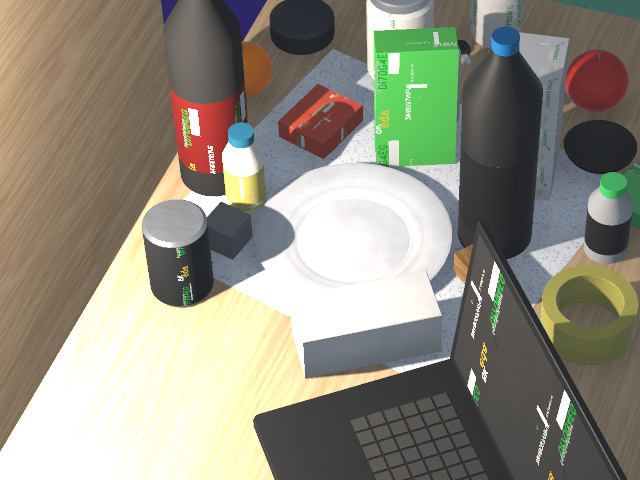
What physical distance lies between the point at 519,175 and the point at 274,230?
0.311 m

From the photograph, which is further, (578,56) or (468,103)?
(578,56)

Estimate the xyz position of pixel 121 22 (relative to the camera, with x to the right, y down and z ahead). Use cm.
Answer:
(-28.2, -30.9, 267.8)

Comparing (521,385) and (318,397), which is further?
(318,397)

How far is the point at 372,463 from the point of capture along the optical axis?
2.002 m

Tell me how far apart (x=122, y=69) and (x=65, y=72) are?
0.650 feet

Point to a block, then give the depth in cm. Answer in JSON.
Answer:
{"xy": [228, 230], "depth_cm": 219.5}

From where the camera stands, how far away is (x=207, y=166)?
88.72 inches

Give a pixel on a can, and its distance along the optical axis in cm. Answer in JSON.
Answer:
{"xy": [302, 26], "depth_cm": 244.4}

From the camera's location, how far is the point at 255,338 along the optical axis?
7.020 feet

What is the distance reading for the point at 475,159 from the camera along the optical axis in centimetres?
210.0

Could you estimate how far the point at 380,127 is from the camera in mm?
2265

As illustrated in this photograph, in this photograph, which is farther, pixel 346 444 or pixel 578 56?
pixel 578 56

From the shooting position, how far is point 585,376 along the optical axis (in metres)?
2.089

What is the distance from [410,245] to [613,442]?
0.356 m

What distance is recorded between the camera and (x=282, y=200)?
2.265 meters

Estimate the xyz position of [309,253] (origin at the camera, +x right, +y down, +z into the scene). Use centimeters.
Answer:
(-1.2, 1.6, 221.9)

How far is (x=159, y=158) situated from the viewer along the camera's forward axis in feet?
9.704

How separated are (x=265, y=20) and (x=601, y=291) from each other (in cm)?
64.3
